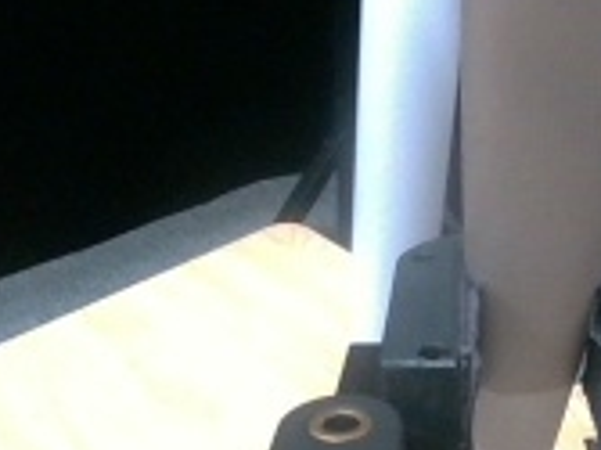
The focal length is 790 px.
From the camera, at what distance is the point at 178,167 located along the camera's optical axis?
5.638 ft

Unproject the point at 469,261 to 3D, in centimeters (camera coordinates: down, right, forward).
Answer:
(0.4, 2.0, 8.9)

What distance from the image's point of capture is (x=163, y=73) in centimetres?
160.1

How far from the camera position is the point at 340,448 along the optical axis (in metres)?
0.067

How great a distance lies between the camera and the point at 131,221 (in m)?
1.710

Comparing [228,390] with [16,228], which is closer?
[228,390]

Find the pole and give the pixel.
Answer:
(408,37)

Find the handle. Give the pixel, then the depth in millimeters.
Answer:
(574, 70), 69 millimeters

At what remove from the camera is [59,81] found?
149.1 cm

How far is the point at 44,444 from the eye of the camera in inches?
19.89

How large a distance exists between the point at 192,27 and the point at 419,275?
5.127ft

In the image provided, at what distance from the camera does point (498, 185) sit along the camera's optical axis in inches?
3.12

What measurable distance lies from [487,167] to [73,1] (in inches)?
57.92

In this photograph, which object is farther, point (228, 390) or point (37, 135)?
point (37, 135)

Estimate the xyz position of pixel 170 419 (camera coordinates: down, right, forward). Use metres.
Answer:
(0.124, -0.080, 0.516)

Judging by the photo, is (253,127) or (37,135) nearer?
(37,135)

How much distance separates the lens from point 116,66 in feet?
5.051

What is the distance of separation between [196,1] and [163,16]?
71 mm

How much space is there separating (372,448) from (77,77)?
1.517 meters
